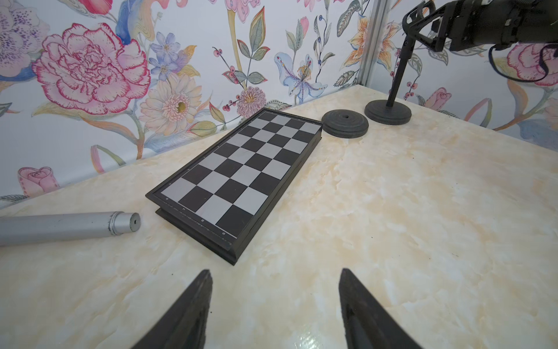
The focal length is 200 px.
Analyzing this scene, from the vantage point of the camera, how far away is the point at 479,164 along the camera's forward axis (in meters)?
0.374

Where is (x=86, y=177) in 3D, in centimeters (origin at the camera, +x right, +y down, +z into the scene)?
(-36.9, 1.4, 38.0)

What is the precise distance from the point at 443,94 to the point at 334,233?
1.910ft

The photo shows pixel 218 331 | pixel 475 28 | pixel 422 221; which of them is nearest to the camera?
pixel 218 331

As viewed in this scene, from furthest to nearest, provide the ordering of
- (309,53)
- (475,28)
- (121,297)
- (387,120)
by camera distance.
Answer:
(309,53) > (387,120) > (475,28) > (121,297)

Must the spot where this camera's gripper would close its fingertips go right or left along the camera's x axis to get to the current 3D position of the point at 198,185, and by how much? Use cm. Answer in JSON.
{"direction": "left", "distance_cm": 11.3}

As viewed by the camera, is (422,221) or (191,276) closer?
(191,276)

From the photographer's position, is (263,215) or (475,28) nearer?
(263,215)

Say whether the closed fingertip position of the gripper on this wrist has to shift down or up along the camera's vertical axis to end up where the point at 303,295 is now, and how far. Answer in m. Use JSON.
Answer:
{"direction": "down", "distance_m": 0.081}

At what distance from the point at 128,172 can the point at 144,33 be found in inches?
9.11

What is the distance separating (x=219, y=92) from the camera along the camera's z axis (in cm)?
46.0

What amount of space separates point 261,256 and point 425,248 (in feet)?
0.705

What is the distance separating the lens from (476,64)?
49.6cm

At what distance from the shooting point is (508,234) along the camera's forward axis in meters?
0.268

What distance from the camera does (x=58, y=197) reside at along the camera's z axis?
32.4 cm

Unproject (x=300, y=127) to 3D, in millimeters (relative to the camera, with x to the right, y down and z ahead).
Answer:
(51, -83, 411)

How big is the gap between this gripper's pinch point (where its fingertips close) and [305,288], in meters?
0.153

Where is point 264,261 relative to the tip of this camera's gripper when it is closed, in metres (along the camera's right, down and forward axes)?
(-0.016, 0.057, 0.152)

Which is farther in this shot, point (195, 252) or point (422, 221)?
point (422, 221)

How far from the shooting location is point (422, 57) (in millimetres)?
583

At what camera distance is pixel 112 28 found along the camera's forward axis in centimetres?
31.1

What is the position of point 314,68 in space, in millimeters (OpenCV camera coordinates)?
(118, -291, 601)

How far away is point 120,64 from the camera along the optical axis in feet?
1.104

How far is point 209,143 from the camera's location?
0.440 meters

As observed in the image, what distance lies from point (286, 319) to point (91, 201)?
34.5cm

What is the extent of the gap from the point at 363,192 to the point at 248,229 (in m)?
0.202

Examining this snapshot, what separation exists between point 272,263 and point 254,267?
0.076ft
